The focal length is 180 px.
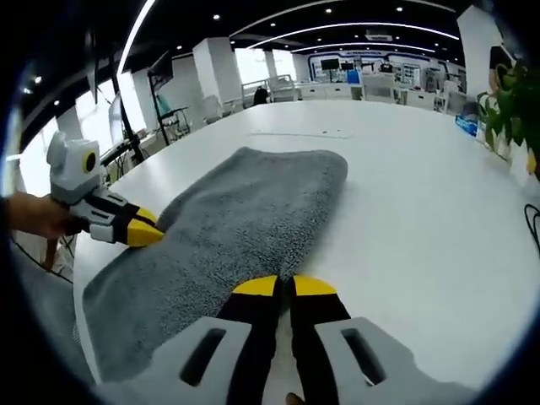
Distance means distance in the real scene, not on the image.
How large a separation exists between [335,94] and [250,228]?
2.69m

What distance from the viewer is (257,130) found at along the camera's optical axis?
0.49m

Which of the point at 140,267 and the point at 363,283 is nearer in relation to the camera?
the point at 363,283

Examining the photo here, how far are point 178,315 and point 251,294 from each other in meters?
0.08

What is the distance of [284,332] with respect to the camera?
0.09 metres

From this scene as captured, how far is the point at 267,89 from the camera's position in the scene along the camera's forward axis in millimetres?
2567

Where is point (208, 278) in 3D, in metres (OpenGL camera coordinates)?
(-0.055, -0.063, -0.121)

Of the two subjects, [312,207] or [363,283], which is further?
[312,207]

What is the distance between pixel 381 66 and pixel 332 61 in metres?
1.63

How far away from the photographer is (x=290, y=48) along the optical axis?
523.6cm

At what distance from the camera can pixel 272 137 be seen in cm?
41.1

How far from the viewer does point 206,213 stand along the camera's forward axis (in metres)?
0.18

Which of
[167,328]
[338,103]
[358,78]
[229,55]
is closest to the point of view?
[167,328]

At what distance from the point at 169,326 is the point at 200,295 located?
44 millimetres

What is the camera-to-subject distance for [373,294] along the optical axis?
9.9 centimetres

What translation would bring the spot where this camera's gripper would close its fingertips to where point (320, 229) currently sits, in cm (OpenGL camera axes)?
(2.3, 2.9, -1.6)

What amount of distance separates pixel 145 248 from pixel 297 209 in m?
0.17

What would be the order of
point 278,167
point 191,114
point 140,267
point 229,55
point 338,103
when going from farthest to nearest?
point 191,114
point 229,55
point 338,103
point 278,167
point 140,267

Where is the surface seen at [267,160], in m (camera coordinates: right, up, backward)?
(-0.015, 0.050, -0.240)

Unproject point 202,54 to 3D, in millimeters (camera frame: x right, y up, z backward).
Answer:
(-1965, 3645, -3139)

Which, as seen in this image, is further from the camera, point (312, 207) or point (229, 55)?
point (229, 55)

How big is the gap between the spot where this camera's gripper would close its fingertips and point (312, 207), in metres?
0.06

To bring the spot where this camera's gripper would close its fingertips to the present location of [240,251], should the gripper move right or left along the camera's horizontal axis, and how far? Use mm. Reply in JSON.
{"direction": "left", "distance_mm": 42}

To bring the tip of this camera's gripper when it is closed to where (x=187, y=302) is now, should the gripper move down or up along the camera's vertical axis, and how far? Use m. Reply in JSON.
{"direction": "down", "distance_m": 0.028}

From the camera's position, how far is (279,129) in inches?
17.93

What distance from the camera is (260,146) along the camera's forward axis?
0.37m

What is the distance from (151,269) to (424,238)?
26.7 centimetres
